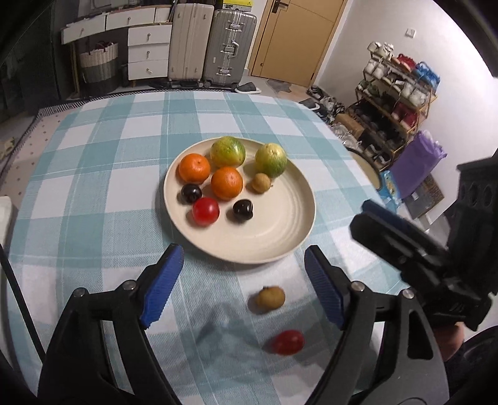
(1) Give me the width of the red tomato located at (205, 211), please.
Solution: roughly 0.035 m
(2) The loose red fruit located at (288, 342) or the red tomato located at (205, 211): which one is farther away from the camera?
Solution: the red tomato
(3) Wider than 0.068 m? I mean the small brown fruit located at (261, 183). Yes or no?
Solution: no
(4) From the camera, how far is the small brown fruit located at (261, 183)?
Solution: roughly 0.284 m
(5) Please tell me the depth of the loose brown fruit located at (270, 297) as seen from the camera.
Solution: roughly 0.183 m
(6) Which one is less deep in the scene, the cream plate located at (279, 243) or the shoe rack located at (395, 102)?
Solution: the cream plate
